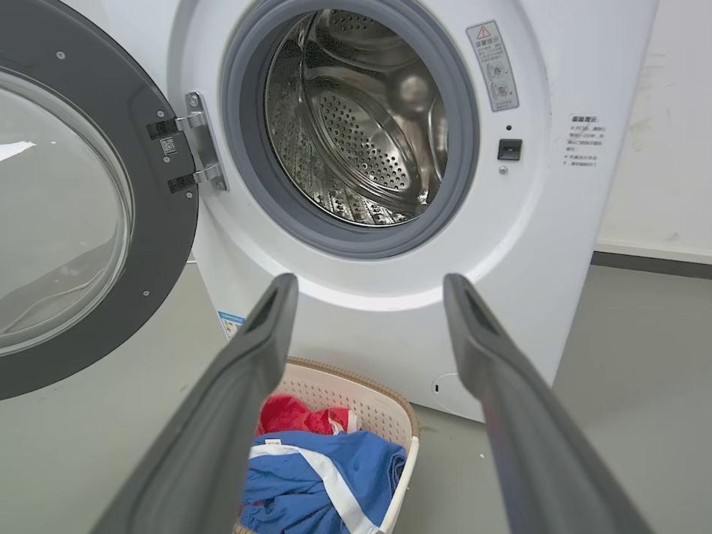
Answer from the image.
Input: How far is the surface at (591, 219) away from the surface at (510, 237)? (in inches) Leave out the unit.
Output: 3.3
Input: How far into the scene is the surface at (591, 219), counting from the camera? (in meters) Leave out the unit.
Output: 0.367
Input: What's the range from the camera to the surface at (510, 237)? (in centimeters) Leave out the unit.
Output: 42.1
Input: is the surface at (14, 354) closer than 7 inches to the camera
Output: No
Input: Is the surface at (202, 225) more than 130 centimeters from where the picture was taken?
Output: No
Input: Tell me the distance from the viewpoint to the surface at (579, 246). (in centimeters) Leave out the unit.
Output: 38.6
